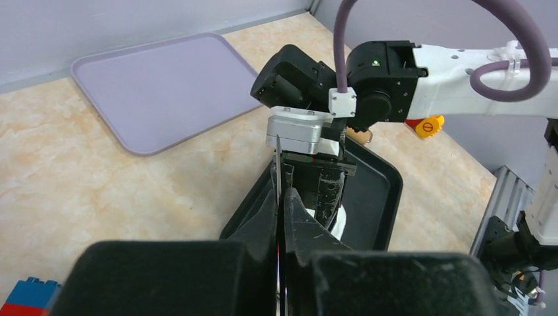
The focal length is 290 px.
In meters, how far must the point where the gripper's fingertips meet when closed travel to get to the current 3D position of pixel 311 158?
0.12

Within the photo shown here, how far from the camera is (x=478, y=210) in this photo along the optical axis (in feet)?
2.09

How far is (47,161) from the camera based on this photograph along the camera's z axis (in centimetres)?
38.2

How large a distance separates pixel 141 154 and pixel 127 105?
0.326 feet

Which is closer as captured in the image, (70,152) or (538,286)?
(70,152)

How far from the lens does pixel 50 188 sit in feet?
1.20

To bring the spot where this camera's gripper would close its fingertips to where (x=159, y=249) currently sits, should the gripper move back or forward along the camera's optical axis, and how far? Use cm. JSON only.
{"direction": "back", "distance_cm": 11.5}

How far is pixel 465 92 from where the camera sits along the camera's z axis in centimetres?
26.9

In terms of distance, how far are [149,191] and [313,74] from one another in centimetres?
28.5

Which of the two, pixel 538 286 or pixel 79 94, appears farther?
pixel 538 286

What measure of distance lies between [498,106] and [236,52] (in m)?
0.50

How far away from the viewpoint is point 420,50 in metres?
0.28

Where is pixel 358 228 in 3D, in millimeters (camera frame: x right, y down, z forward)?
(132, 124, 497)

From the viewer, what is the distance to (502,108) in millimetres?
277

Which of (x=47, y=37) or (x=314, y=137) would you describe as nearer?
(x=314, y=137)

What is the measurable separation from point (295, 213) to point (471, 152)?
34.70 inches

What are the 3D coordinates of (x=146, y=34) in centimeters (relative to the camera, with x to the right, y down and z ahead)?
(-26.4, -23.8, 54.3)

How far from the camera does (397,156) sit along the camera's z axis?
640mm

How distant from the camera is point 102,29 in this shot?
18.73 inches

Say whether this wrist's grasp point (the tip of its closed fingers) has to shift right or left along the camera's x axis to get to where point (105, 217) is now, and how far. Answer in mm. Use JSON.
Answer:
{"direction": "left", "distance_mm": 234}

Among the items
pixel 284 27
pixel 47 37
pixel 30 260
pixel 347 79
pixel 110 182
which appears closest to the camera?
pixel 347 79

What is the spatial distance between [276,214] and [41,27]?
1.656ft

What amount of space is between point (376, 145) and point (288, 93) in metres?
0.40

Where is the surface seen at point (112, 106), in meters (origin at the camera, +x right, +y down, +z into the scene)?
(-0.276, -0.083, 0.456)

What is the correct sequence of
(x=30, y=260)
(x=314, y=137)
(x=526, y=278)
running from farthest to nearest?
1. (x=526, y=278)
2. (x=30, y=260)
3. (x=314, y=137)

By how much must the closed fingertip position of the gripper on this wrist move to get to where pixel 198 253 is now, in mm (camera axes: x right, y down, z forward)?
(-10, -8, -115)

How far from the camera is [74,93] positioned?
45.0cm
